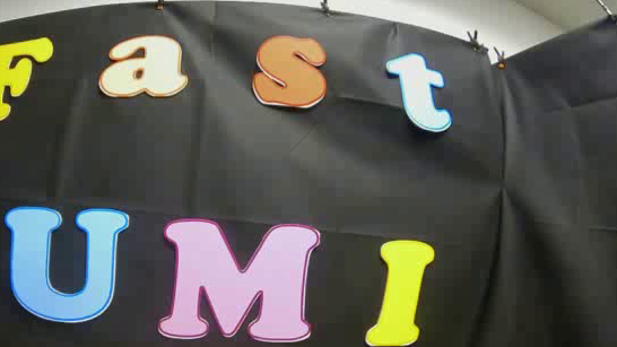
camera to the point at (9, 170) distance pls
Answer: It's about 0.756 m away.
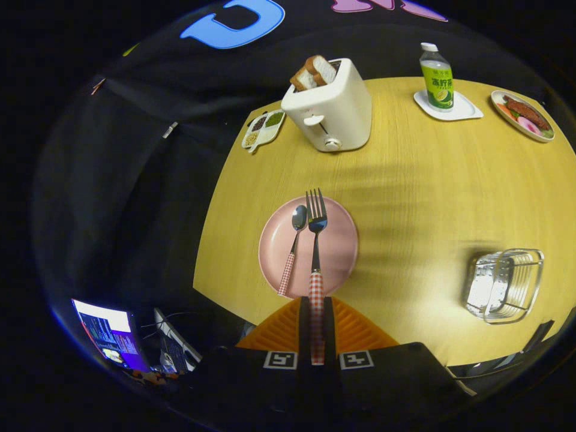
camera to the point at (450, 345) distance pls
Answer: It's about 0.158 m away.
